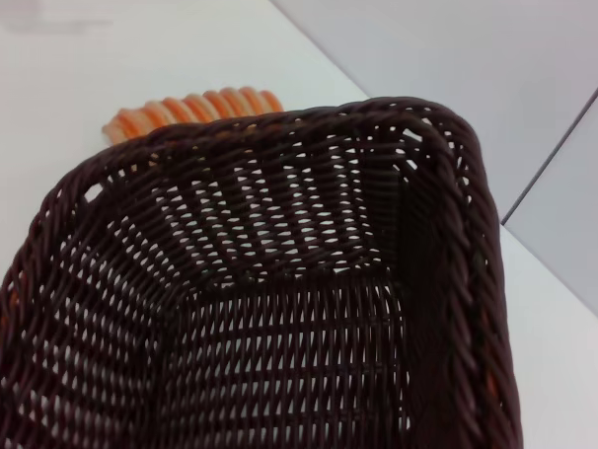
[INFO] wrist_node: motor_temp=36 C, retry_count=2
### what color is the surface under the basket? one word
White

### What is the distance between the camera and the point at (239,9)?
67.6 cm.

### does the point at (422,54) sit further than 67 cm away from the lens
True or false?
False.

### Find the depth of the basket @ (282,311).
39.9 cm.

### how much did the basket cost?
Can't tell from the photo.

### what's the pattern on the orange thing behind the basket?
It has alternating orange and paler ridges, like stripes.

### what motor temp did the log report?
36 C

